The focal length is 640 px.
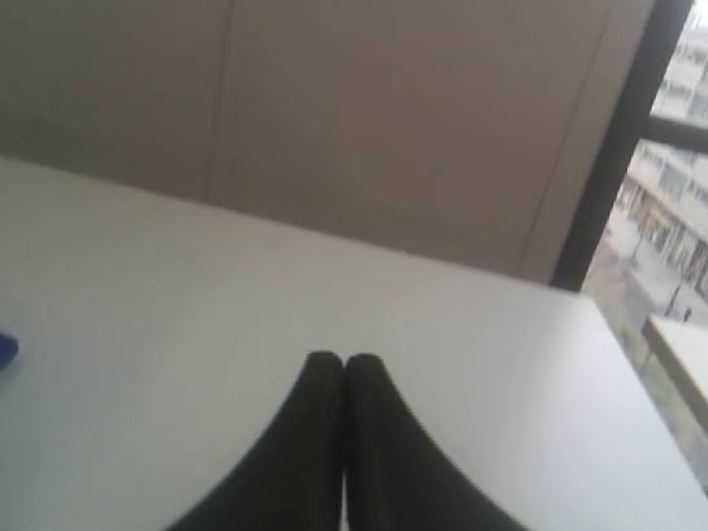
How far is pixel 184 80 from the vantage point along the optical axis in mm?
886

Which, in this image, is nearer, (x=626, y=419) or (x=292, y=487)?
(x=292, y=487)

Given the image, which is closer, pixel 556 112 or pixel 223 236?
pixel 223 236

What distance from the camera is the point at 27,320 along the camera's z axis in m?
0.489

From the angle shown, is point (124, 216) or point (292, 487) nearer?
point (292, 487)

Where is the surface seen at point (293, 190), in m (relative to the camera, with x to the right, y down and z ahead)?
(-0.093, -0.116, 0.982)

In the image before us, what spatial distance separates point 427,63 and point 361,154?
164 mm

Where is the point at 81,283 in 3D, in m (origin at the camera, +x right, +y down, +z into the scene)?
(-0.236, 0.015, 0.555)

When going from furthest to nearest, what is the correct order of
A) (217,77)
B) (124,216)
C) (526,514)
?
(217,77) > (124,216) > (526,514)

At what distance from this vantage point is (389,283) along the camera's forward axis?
70.5 cm

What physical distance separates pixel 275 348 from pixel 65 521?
8.66 inches

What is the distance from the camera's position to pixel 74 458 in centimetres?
37.9

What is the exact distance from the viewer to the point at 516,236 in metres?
1.039

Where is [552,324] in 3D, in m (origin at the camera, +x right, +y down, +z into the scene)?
(0.215, 0.064, 0.706)

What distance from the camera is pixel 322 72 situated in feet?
2.953

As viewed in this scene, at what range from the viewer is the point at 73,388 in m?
0.432

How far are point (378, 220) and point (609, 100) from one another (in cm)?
38.5

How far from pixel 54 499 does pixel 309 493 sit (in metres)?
0.333

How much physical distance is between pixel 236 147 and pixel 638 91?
1.949 feet

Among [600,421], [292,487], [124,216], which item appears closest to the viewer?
[292,487]

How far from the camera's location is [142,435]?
1.343ft

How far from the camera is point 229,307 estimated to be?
22.63 inches

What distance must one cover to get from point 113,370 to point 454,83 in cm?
65.6
